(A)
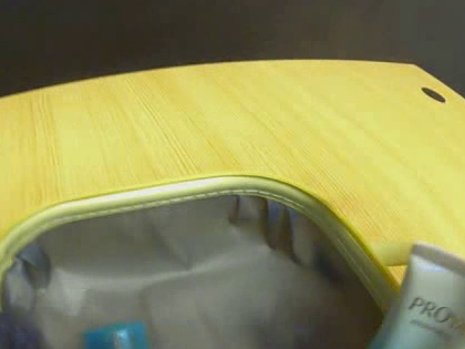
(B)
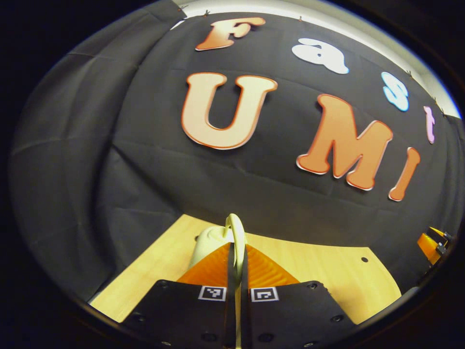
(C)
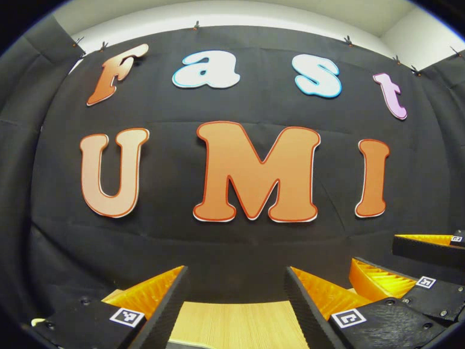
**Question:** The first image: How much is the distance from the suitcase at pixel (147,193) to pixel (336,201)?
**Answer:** 8.7 in

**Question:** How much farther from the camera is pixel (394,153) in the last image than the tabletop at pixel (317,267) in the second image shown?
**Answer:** 4.2 in

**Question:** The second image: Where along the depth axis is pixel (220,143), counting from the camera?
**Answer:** 20.9 in

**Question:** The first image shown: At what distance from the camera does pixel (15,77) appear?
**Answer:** 15.0 in

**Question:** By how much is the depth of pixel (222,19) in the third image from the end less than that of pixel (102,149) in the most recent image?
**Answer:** 3.3 in

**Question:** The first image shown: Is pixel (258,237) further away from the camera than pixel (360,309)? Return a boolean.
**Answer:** True

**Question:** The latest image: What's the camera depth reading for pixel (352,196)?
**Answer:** 22.1 in

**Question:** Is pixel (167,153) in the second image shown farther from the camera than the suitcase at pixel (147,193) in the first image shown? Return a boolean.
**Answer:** True

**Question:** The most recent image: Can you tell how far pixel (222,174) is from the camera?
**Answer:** 21.0 in

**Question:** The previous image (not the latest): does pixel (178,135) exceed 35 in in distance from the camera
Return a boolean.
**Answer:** False

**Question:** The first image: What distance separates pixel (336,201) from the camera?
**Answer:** 14.3 in

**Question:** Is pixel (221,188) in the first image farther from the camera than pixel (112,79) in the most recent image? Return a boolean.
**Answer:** False

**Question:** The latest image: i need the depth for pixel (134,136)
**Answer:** 21.4 in

